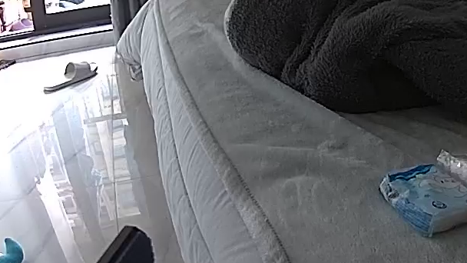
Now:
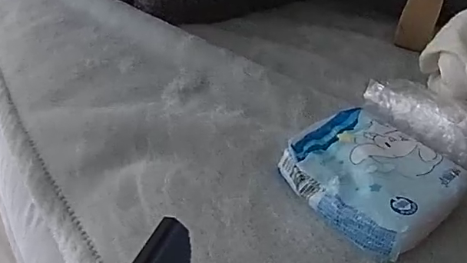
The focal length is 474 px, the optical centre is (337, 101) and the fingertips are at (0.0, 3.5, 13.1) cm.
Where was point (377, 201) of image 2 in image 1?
[426, 201]
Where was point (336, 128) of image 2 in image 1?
[416, 172]
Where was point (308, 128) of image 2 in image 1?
[400, 170]
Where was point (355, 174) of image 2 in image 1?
[419, 190]
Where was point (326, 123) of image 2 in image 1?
[411, 169]
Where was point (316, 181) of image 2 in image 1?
[397, 191]
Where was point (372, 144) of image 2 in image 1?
[433, 179]
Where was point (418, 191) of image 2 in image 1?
[451, 202]
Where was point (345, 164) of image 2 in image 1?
[415, 186]
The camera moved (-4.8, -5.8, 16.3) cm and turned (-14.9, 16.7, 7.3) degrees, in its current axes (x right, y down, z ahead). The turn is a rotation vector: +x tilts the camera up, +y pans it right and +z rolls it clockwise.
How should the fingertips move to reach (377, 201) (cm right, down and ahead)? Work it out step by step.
In image 1: (426, 201)
Lens distortion: small
Corrected for the turn = (426, 201) rotated by (14.9, -16.7, -7.3) degrees = (290, 72)
Parallax in y = 72 − 201 = -129 px
Pixels from centre = 72 − 101 = -29 px
Depth = (focal length × move down − pixels from centre × move ahead) / parallax = (474 × (-5.8) − (-29) × 16.3) / (-129) = (-2749.2 − (-472.7)) / (-129) = -2276.5 / (-129) = 17.6 cm
Right of the camera = (x − centre x) × depth / focal length = (377 − 337) × 17.6 / 474 = 1.5 cm
Down from the camera = (y − centre y) × depth / focal length = (201 − 101) × 17.6 / 474 = 3.7 cm
From the fingertips = (right, down, depth) − fingertips = (1.5, 3.7, 17.6) − (0.0, 3.5, 13.1) = (1.5, 0.2, 4.5) cm
Between the fingers? no
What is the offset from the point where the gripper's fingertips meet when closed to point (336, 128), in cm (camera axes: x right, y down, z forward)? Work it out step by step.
In image 1: (416, 172)
Lens distortion: small
Corrected for the turn = (416, 172) rotated by (14.9, -16.7, -7.3) degrees = (277, 46)
Parallax in y = 46 − 128 = -82 px
Pixels from centre = 46 − 101 = -55 px
Depth = (focal length × move down − pixels from centre × move ahead) / parallax = (474 × (-5.8) − (-55) × 16.3) / (-82) = (-2749.2 − (-896.5)) / (-82) = -1852.7 / (-82) = 22.6 cm
Right of the camera = (x − centre x) × depth / focal length = (336 − 337) × 22.6 / 474 = 0.0 cm
Down from the camera = (y − centre y) × depth / focal length = (128 − 101) × 22.6 / 474 = 1.3 cm
From the fingertips = (right, down, depth) − fingertips = (0.0, 1.3, 22.6) − (0.0, 3.5, 13.1) = (0.0, -2.2, 9.5) cm
Between the fingers? no
